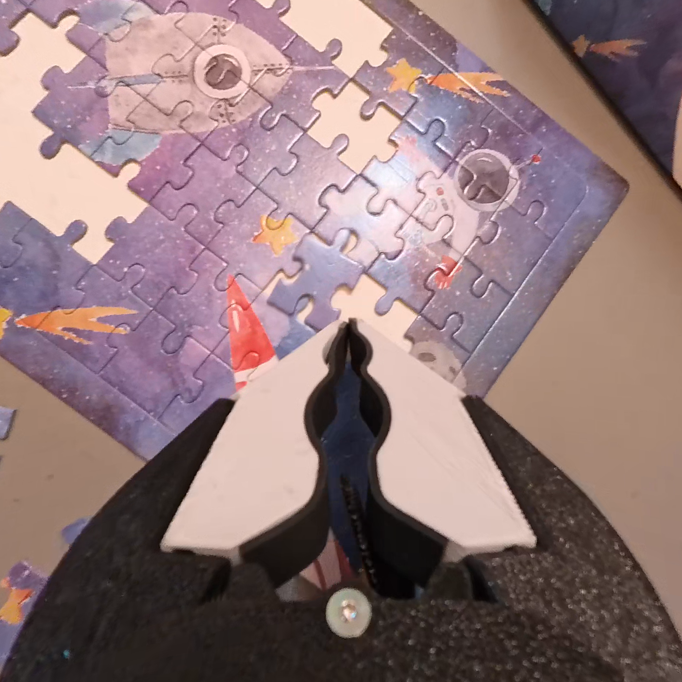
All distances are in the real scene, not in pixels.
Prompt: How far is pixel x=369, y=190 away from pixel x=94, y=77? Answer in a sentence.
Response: I'd say 11.4 cm.

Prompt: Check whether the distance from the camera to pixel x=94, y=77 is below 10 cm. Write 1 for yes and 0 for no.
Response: 0

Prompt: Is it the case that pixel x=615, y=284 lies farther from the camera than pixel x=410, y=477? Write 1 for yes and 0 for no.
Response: 1

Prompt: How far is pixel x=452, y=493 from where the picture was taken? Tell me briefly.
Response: Estimated at 7.0 cm.

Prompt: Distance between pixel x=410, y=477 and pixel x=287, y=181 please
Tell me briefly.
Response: ~13.1 cm

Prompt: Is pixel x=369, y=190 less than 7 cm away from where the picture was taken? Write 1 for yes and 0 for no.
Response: 0

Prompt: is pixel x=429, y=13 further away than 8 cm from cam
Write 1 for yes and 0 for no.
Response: 1

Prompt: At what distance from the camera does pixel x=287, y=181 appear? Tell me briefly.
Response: Roughly 16.3 cm.

